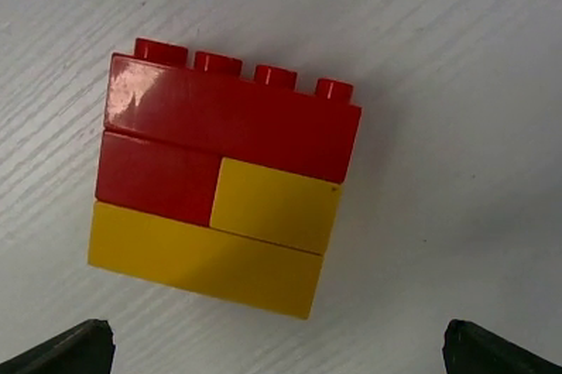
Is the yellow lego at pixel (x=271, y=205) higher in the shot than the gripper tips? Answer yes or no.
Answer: yes
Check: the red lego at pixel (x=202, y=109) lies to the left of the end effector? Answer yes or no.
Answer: yes
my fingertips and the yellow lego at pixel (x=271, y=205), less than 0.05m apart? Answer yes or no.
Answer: yes
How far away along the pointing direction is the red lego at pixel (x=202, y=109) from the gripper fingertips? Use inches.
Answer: 1.4in
